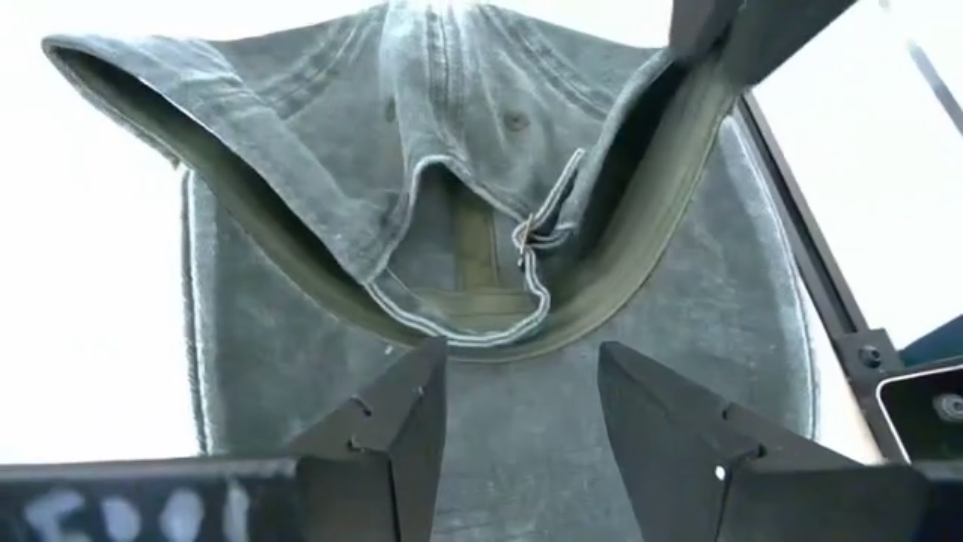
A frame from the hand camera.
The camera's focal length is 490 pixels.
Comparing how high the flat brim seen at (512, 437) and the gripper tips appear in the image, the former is lower.
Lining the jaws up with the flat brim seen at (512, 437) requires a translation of 0.3 cm to the left and 3.3 cm down.
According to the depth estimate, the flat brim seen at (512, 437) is 13.5 cm from the camera.
